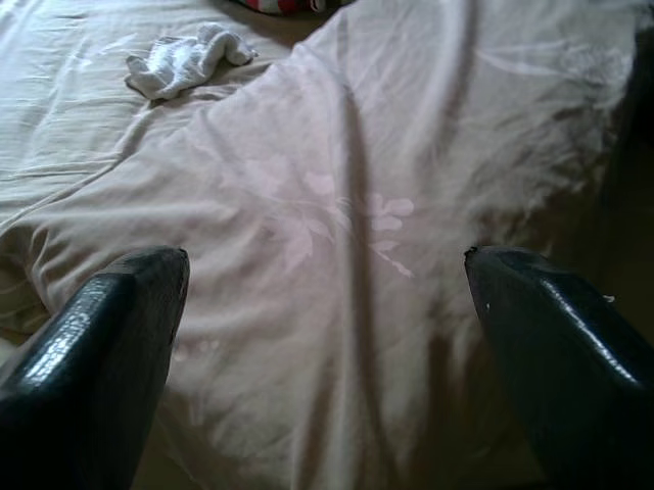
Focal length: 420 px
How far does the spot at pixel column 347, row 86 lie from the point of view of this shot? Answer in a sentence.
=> The spot at pixel column 347, row 86 lies at roughly 38.5 cm from the camera.
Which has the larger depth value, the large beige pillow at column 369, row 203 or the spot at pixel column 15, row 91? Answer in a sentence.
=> In terms of distance to the camera, between the large beige pillow at column 369, row 203 and the spot at pixel column 15, row 91 the larger belongs to the spot at pixel column 15, row 91.
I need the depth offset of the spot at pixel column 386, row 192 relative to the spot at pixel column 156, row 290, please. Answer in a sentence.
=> Relative to the spot at pixel column 156, row 290, the spot at pixel column 386, row 192 is further back by 20.6 cm.
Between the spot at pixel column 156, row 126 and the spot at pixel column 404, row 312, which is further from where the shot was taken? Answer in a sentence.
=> Of the two, the spot at pixel column 404, row 312 and the spot at pixel column 156, row 126, the farther is the spot at pixel column 156, row 126.
